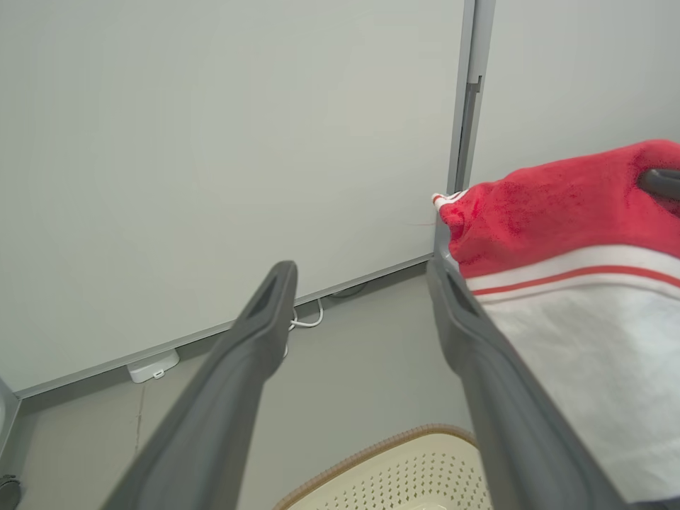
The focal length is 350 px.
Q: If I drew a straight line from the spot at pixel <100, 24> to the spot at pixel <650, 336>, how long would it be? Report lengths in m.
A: Approx. 0.645 metres
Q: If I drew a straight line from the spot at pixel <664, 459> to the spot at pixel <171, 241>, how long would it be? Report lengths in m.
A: Approx. 0.676 metres
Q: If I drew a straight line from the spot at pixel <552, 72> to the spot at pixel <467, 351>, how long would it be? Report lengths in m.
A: Approx. 0.960 metres
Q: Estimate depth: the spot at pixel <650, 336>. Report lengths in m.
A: Approx. 0.120 metres
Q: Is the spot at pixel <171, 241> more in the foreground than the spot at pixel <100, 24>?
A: No
